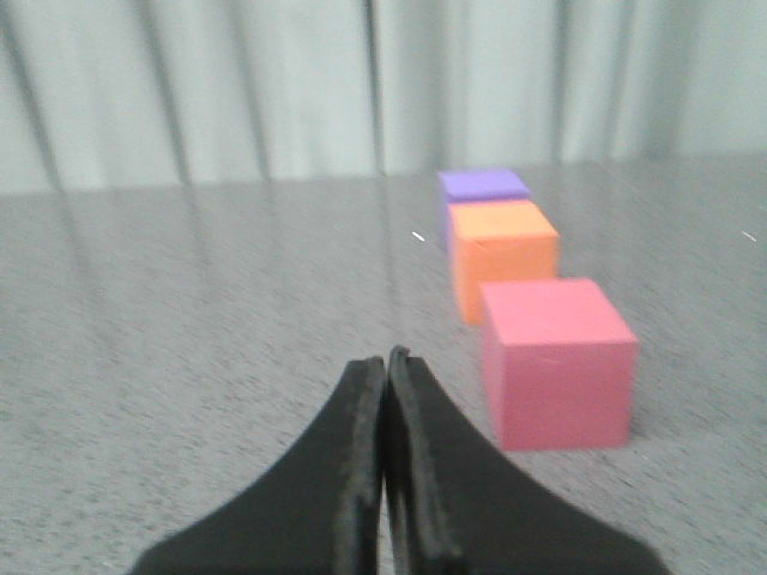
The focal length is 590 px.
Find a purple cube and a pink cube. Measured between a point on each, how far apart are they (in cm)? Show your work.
Purple cube: at (496, 185), depth ≈ 47.1 cm
Pink cube: at (560, 350), depth ≈ 26.5 cm
Difference across the image ≈ 10.2 cm
Depth difference = 47.1 - 26.5 = 20.6 cm
Total distance = sqrt(difference across the image^2 + depth difference^2) = sqrt(10.2^2 + 20.6^2) = 23.0 cm
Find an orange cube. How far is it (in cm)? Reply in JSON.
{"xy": [507, 242], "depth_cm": 37.2}
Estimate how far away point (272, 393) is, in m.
0.340
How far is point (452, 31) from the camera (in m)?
0.661
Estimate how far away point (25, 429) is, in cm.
32.6
